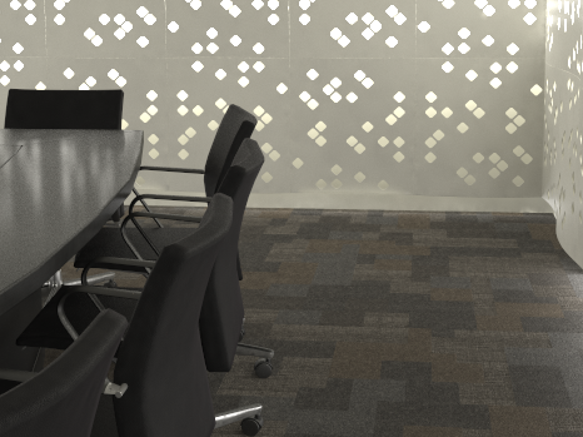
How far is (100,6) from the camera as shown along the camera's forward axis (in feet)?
17.3

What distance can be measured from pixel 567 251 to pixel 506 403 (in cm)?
129

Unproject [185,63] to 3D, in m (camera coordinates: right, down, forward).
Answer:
(-0.51, -0.75, 5.30)

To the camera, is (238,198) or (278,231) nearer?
(238,198)

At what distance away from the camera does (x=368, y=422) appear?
115 inches

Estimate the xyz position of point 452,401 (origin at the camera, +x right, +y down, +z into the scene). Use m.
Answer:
(0.44, 0.49, 3.05)

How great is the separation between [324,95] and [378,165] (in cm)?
42

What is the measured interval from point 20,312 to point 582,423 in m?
1.47

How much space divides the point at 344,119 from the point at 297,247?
808mm

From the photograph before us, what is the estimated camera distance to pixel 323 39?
5172mm

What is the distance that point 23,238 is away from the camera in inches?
83.1

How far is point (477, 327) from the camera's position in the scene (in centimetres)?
367

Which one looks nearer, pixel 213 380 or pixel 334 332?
pixel 213 380

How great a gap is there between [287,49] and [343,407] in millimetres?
2562

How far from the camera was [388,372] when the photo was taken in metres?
3.27

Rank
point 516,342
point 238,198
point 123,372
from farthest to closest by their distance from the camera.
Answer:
point 516,342 > point 238,198 > point 123,372

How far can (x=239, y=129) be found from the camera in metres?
3.00

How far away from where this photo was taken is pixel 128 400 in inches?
66.4

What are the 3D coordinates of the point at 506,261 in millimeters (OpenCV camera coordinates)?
(865, 169, 4496)

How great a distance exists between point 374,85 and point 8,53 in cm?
180

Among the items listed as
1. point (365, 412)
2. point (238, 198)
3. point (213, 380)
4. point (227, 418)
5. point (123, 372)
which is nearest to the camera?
point (123, 372)

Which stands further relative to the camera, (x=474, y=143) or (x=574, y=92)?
(x=474, y=143)

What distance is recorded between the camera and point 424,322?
12.2 feet
